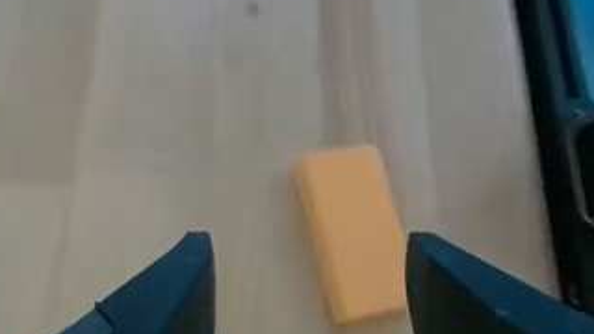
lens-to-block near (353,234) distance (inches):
8.7
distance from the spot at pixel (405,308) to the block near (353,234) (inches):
1.2
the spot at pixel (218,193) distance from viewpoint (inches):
9.0
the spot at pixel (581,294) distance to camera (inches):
9.7
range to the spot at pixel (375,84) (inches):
10.3
